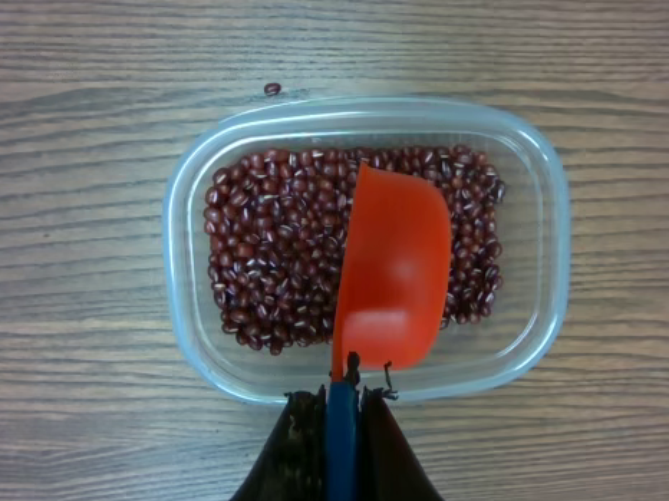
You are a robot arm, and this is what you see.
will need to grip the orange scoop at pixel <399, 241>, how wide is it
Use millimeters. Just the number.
30
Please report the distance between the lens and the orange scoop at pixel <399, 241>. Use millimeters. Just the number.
124
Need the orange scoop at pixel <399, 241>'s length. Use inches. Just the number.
2.1
